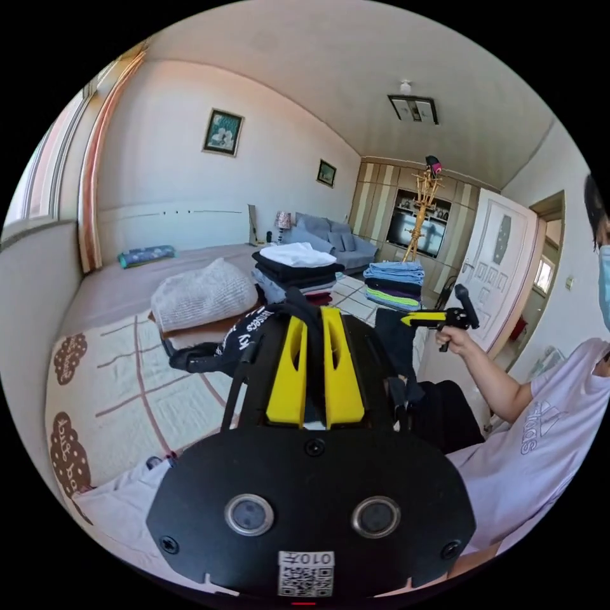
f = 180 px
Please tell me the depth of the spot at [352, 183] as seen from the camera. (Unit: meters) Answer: about 4.035 meters
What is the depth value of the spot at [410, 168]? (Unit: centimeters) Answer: about 322.7 centimeters
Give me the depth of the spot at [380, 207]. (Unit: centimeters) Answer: about 411.2 centimeters
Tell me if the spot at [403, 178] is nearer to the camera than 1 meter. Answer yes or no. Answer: no
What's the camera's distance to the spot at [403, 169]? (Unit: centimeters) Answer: about 333.7 centimeters
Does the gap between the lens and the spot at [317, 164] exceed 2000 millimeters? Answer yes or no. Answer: yes
